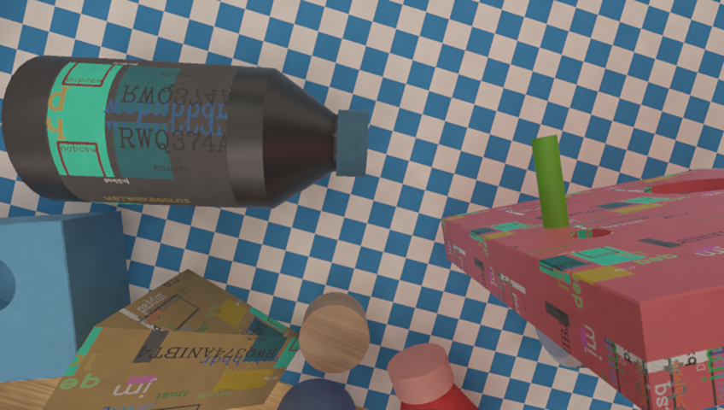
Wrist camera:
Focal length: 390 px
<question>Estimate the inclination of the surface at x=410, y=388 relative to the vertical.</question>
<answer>61 degrees</answer>
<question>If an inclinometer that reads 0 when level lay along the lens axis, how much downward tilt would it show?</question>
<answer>85 degrees</answer>
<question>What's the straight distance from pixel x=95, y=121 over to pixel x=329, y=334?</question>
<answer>13cm</answer>
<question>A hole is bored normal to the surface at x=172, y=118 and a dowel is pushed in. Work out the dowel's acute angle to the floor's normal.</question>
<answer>8 degrees</answer>
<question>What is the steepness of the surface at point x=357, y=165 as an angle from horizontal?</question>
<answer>42 degrees</answer>
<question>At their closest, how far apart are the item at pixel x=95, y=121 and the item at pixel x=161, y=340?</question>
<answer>4cm</answer>
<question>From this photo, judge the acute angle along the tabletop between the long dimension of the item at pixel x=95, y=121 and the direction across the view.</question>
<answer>2 degrees</answer>
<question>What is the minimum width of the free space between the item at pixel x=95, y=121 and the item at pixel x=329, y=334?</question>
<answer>5cm</answer>
